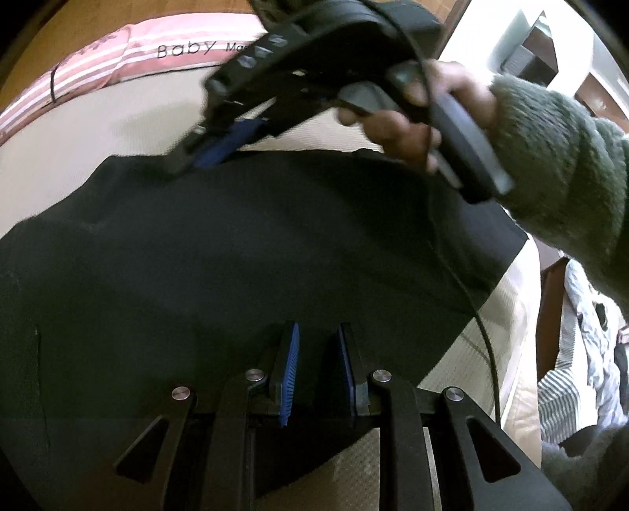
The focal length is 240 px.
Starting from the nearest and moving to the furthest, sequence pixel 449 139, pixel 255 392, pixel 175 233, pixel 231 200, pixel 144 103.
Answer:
pixel 255 392, pixel 449 139, pixel 175 233, pixel 231 200, pixel 144 103

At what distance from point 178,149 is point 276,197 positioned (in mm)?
79

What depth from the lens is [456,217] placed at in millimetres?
236

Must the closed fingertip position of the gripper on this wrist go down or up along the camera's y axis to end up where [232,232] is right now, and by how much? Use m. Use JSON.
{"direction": "up", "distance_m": 0.056}

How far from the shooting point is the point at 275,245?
15.1 centimetres

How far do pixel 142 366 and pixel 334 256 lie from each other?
13.4 centimetres

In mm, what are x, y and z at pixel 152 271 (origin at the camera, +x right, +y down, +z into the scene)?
(-92, 4, 115)

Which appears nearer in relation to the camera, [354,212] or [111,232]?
[111,232]

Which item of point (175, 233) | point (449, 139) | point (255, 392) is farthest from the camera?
point (175, 233)

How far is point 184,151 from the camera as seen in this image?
0.126 m

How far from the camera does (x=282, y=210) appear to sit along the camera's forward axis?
166 millimetres

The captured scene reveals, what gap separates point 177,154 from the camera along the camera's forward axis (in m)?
0.128

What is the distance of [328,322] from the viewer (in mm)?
137

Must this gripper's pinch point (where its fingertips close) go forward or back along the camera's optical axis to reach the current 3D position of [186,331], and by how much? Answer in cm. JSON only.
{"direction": "back", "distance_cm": 2.1}

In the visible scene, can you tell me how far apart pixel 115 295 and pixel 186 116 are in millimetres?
196

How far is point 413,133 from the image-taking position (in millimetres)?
109

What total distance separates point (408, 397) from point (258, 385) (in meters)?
0.048

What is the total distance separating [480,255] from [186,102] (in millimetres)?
375

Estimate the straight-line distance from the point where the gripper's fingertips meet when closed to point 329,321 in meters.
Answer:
0.011

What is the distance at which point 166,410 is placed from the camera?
0.054m

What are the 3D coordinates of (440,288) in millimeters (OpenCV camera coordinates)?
(100, 18, 175)

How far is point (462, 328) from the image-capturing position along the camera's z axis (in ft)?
0.544

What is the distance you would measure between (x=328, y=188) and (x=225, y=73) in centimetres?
12.8

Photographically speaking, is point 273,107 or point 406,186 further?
point 406,186

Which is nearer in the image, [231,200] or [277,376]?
[277,376]

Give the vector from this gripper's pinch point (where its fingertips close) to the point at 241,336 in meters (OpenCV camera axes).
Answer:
(-0.038, 0.002, -0.012)

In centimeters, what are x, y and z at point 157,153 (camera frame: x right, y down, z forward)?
(-13.5, -9.6, 15.9)
